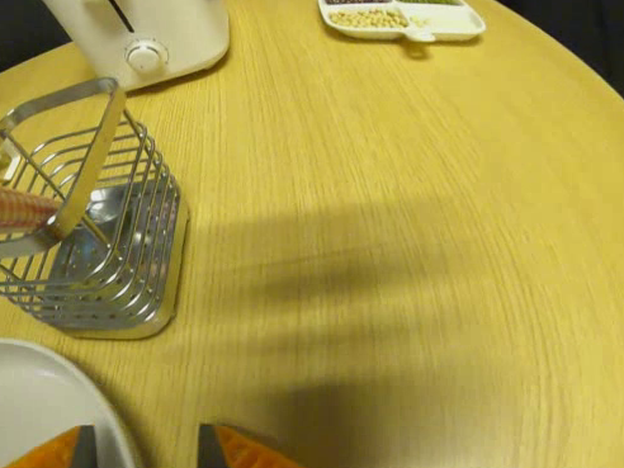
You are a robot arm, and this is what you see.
Which is closest to the camera between pixel (x=331, y=34) and pixel (x=18, y=69)?
Answer: pixel (x=331, y=34)
In terms of distance from the camera, by what margin does pixel (x=150, y=102) exceed pixel (x=250, y=336)?
Answer: about 5.4 inches
what depth is pixel (x=382, y=348) at
Answer: about 6.7 inches
Does pixel (x=335, y=381) sit beyond the 11 inches mark from the camera?
Answer: no
